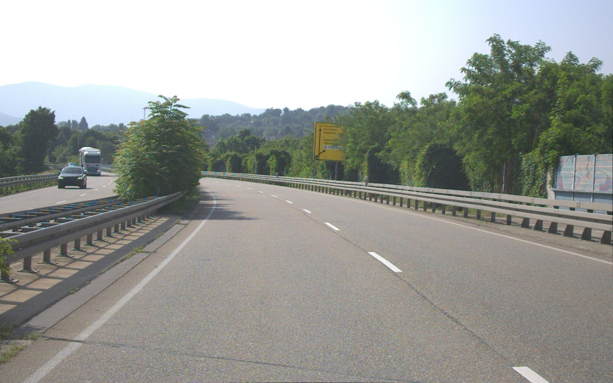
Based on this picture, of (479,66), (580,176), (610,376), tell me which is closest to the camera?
(610,376)

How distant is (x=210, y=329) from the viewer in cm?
1050

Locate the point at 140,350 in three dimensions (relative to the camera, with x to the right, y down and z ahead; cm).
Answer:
(-140, 138, 935)

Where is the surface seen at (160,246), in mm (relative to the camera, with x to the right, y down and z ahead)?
(-2837, 1149, 21608)

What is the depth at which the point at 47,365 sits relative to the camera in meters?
8.60

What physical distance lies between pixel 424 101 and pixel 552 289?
56562mm

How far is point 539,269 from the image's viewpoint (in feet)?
55.3

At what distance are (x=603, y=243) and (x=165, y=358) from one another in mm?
14880

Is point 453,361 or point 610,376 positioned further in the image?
point 453,361

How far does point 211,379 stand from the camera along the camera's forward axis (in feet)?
26.4

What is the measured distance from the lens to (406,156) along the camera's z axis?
70.4 meters

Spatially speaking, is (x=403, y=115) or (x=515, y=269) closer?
(x=515, y=269)

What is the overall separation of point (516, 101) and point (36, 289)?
3319 cm

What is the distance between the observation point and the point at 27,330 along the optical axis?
10.4 metres

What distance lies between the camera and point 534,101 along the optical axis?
43738 mm

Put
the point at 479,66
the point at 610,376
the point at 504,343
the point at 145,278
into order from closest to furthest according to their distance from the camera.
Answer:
the point at 610,376 < the point at 504,343 < the point at 145,278 < the point at 479,66

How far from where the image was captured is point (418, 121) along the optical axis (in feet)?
197

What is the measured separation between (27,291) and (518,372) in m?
6.73

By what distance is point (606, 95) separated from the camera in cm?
4065

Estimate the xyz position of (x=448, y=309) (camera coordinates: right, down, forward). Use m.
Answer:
(1.59, 1.34, 12.04)

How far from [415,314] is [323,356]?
2.86m

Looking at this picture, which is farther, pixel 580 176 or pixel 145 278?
pixel 580 176

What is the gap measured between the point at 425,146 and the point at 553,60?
2040cm
